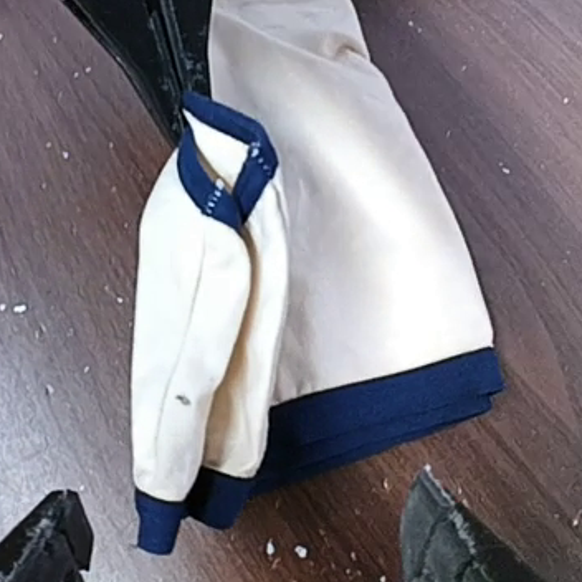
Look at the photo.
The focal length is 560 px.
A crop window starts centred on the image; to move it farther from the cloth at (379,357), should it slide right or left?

left

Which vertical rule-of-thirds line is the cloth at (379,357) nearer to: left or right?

right

